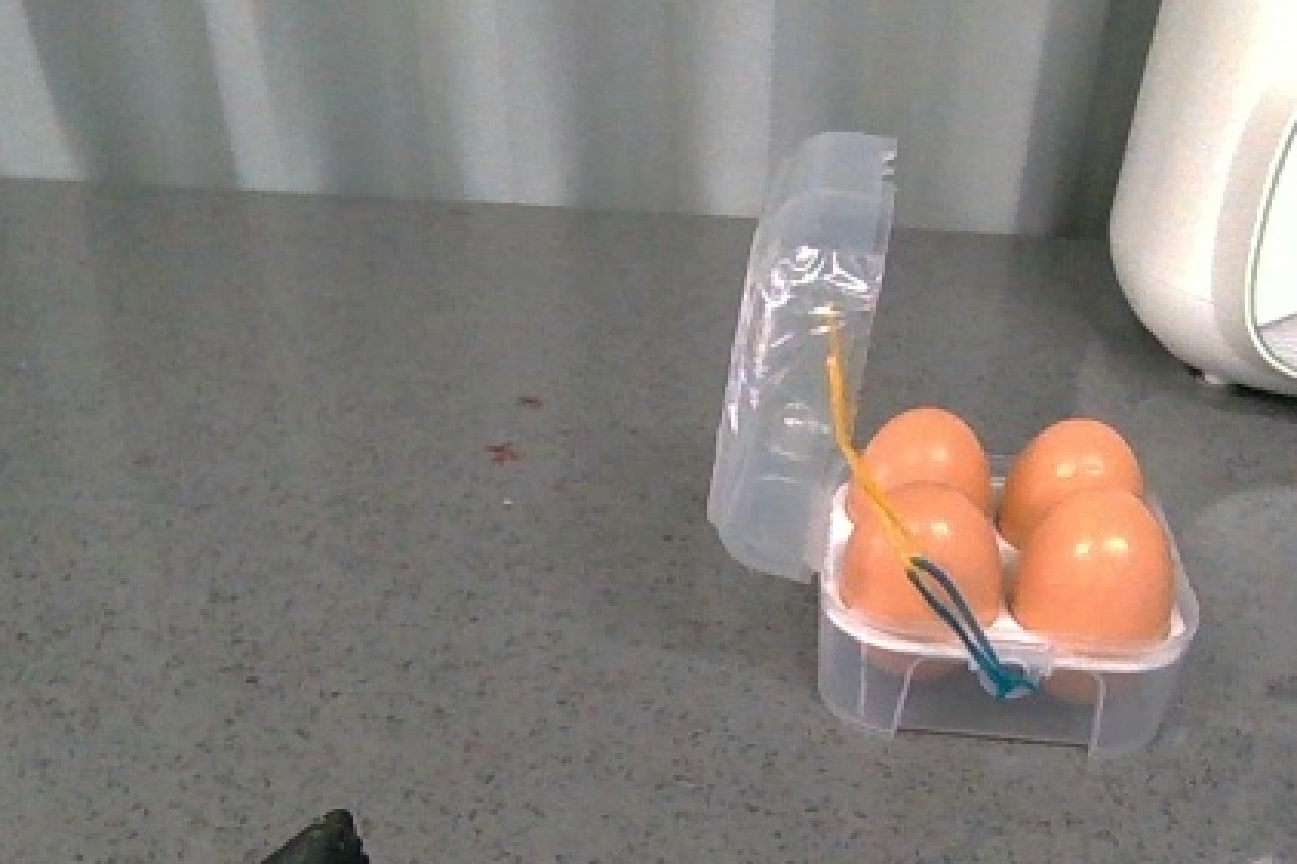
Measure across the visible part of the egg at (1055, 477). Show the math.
Real size ≈ 3.8 cm
Opposite edges: (1004, 499), (1129, 447)
Size in the image = √((1129 - 1004)² + (499 - 447)²) = 135 px
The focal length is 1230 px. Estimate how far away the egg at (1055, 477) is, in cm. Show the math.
Distance = focal length × real size / size in the image = 1230 × 3.8 / 135 = 34.6 cm
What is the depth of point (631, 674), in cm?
34.7
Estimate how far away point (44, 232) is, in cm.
66.1
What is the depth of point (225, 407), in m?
0.485
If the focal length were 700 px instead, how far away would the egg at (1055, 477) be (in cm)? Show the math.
Distance = focal length × real size / size in the image = 700 × 3.8 / 135 = 19.7 cm
